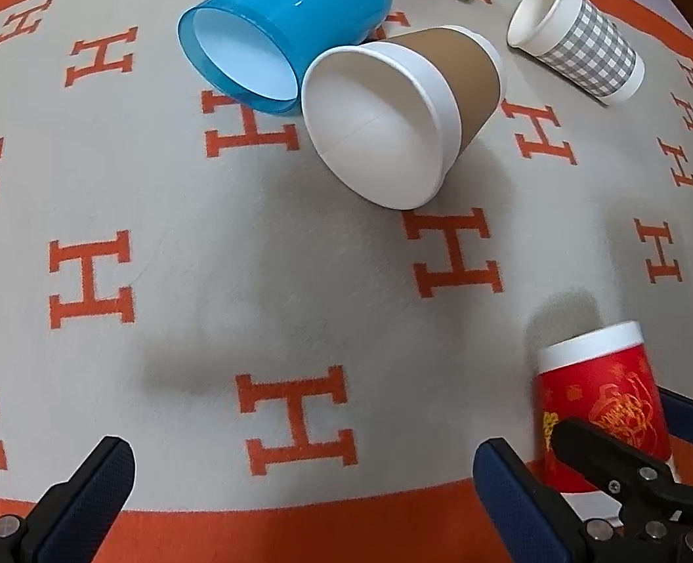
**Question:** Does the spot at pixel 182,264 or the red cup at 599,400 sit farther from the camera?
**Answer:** the spot at pixel 182,264

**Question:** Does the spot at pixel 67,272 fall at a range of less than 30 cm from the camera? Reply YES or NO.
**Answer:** YES

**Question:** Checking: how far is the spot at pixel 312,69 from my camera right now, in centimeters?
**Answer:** 14.3 cm

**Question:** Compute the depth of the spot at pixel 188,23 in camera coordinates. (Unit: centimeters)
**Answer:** 14.9 cm

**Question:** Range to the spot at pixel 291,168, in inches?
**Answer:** 7.2 in

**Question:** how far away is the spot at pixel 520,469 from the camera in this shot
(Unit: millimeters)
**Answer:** 87 mm

